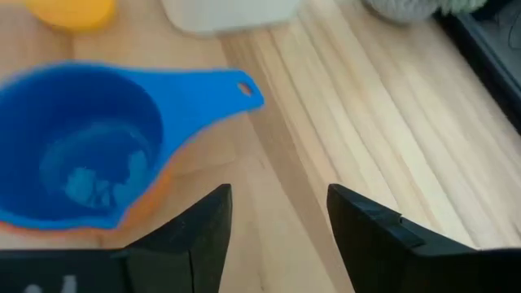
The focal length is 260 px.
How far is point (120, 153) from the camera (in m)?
0.17
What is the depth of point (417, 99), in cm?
27.0
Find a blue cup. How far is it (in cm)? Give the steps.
Location: (98, 120)
Opposite edges: (131, 69), (131, 203)
Size in the image = 203 - 69 = 134 px
True size: about 7.9 cm
Depth = focal length * true size / size in the image = 260 * 7.9 / 134 = 15.3 cm
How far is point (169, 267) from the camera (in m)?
0.05
